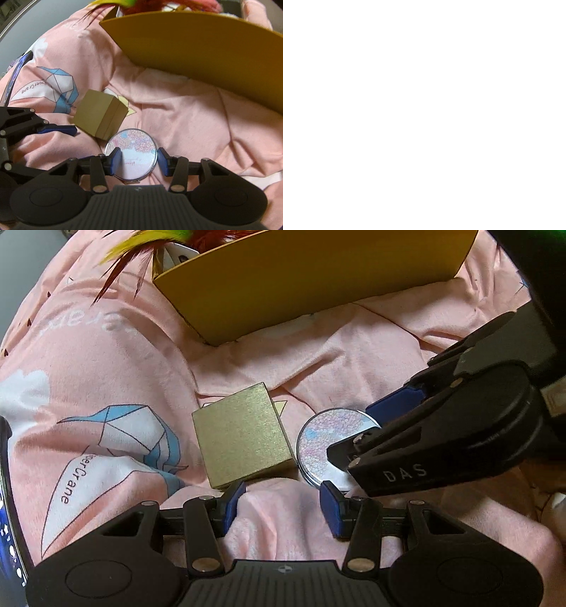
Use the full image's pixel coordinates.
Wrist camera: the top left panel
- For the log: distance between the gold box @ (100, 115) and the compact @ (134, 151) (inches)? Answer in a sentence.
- From the gold box @ (100, 115) to the compact @ (134, 151) it is 2.5 inches.
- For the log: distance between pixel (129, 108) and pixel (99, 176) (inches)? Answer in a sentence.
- From pixel (129, 108) to pixel (99, 176) it is 5.7 inches.
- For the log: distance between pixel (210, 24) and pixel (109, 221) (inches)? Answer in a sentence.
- From pixel (210, 24) to pixel (109, 221) it is 5.6 inches.
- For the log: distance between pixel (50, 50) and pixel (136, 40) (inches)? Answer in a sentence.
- From pixel (50, 50) to pixel (136, 40) it is 5.6 inches.
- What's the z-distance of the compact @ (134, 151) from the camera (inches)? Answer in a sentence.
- The z-distance from the camera to the compact @ (134, 151) is 6.2 inches.
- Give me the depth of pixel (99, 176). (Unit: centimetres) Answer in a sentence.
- From where the picture was taken, pixel (99, 176) is about 6.8 centimetres away.
